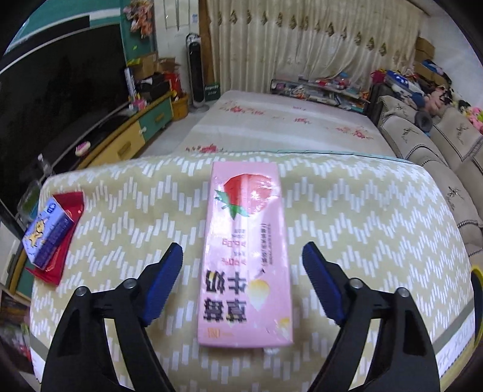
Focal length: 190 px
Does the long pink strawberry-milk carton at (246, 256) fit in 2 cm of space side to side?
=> Nope
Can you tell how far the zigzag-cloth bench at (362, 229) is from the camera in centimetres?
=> 15.2
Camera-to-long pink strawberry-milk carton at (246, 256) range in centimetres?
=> 9.6
